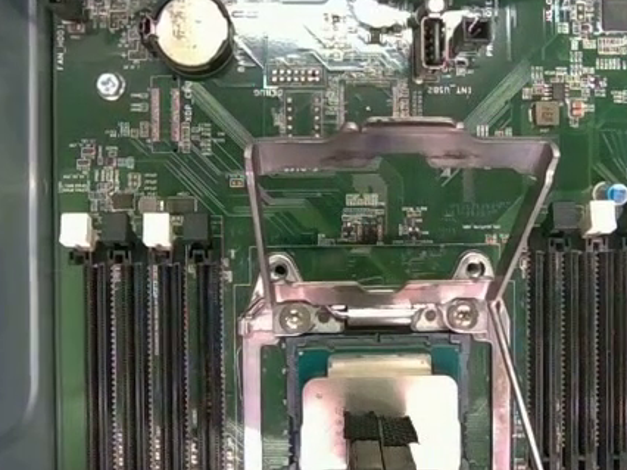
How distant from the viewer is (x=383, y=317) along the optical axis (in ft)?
0.532

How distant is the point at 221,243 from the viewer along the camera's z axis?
6.61 inches

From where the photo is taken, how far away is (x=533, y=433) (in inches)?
6.55

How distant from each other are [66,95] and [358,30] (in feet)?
0.280

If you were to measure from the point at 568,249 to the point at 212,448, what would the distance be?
0.116 m

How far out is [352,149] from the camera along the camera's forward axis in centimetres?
11.1

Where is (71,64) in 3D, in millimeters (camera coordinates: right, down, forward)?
(-69, -49, 167)

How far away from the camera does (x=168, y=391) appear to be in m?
0.168

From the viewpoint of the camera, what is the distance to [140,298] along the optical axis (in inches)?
6.55

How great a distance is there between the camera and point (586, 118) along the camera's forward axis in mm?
166

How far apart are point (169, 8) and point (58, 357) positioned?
0.103m

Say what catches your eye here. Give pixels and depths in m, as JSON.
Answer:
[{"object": "motherboard", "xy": [318, 33], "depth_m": 0.166}, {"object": "metal-framed socket", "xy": [264, 402], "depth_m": 0.168}, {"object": "cpu", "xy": [383, 382], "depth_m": 0.161}]

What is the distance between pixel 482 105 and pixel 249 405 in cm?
10.9

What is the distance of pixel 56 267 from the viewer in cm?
16.8

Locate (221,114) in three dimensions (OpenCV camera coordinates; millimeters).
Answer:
(-26, -35, 167)
